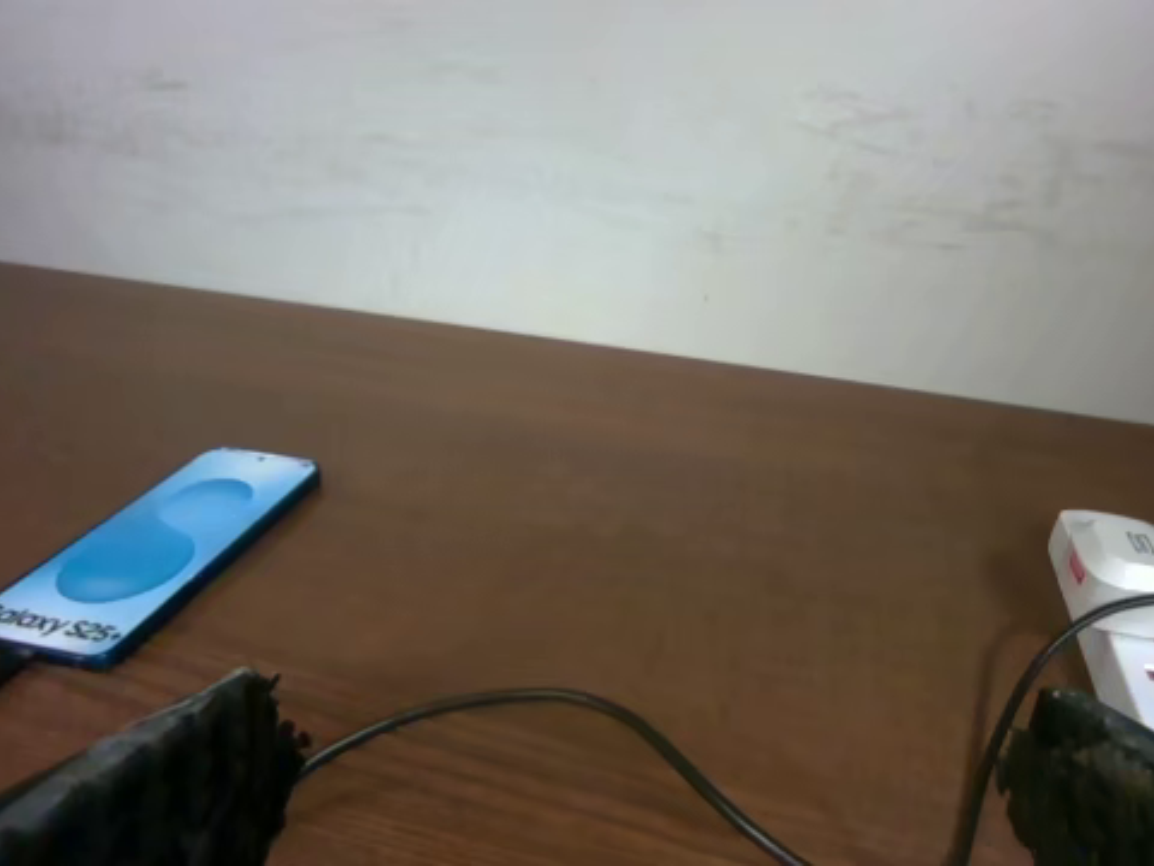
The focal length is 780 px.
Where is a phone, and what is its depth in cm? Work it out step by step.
Position in the image: (94, 600)
Edges: (26, 650), (301, 460)
Apparent size = √((301 − 26)² + (650 − 460)²) = 334 px
Actual size ≈ 15.6 cm
Distance = focal length × actual size ÷ apparent size = 780 × 15.6 ÷ 334 = 36.4 cm
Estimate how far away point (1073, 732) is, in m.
0.084
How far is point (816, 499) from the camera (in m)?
0.465
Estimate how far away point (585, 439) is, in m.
0.509
